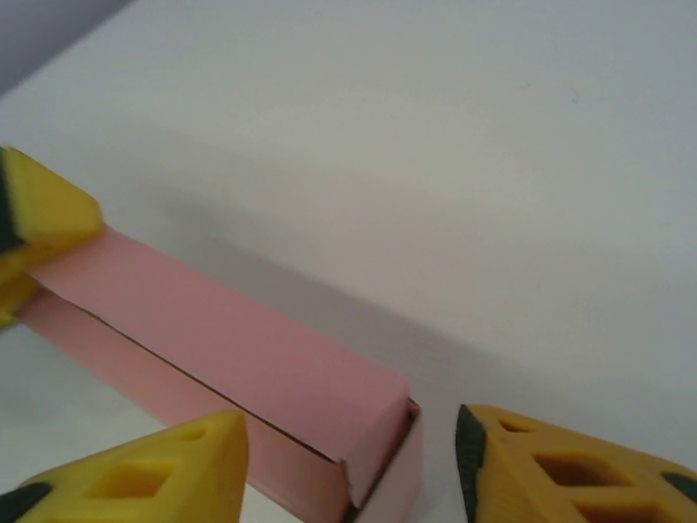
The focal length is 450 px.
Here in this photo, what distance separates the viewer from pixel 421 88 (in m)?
0.381

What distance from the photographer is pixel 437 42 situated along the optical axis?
0.420m

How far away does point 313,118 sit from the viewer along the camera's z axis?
37.9cm

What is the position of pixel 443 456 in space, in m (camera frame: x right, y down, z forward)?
(0.045, 0.091, 0.209)

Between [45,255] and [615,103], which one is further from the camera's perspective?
[615,103]

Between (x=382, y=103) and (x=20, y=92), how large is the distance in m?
0.414

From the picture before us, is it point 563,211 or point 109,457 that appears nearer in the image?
point 109,457

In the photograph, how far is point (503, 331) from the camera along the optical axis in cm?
24.1

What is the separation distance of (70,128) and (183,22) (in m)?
0.202

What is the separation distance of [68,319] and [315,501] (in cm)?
11.2

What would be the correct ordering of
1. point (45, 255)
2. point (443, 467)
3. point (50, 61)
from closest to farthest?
point (45, 255) → point (443, 467) → point (50, 61)

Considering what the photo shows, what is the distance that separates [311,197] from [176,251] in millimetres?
102

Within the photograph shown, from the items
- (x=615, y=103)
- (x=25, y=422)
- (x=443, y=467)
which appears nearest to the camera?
(x=443, y=467)

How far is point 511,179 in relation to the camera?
0.305 m

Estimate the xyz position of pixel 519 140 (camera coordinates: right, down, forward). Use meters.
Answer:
(0.125, -0.089, 0.325)

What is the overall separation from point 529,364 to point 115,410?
0.226 m

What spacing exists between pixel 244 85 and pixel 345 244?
0.230 metres

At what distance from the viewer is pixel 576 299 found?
0.804 feet

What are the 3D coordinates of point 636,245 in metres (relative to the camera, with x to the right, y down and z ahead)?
(0.169, -0.009, 0.259)

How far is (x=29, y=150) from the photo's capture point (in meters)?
0.421

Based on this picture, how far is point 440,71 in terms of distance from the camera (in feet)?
1.285

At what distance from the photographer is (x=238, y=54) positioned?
0.466 meters
